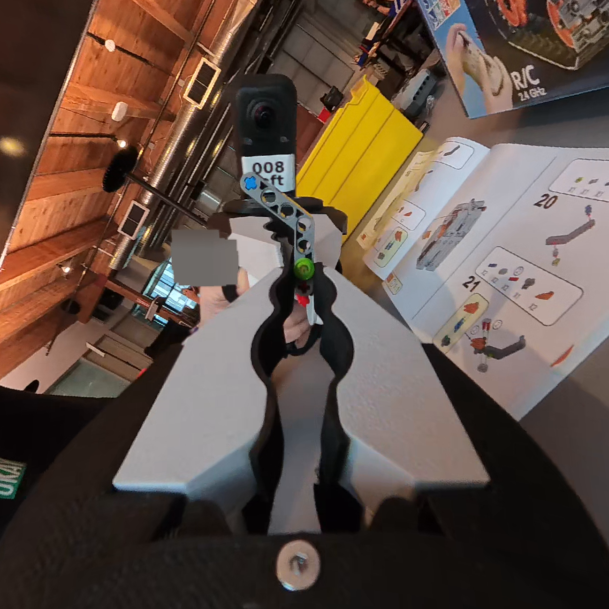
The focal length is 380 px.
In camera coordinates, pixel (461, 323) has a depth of 19.8 cm.
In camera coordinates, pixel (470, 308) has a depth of 19.8 cm.
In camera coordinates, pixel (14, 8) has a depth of 253.8 cm.
